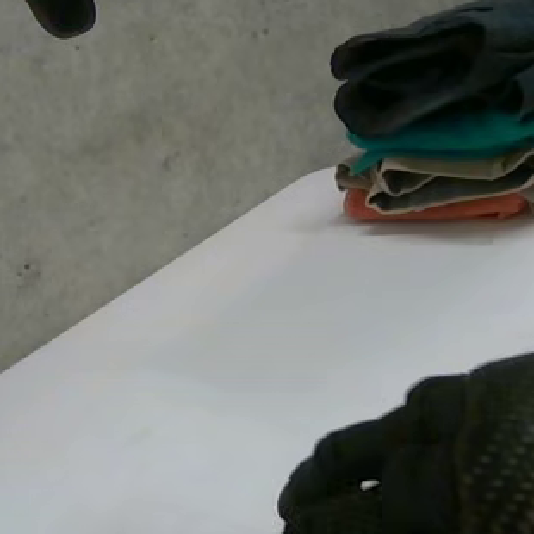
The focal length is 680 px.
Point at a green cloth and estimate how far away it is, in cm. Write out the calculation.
Pixel: (486, 133)
Opposite edges: (476, 114), (485, 158)
Span in pixels = √((485 - 476)² + (158 - 114)²) = 45 px
Actual span ≈ 3.9 cm
Distance from the camera = focal length · actual span / span in pixels = 680 · 3.9 / 45 = 58.9 cm
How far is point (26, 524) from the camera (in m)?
0.40
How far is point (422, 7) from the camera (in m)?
1.26
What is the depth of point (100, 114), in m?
0.74
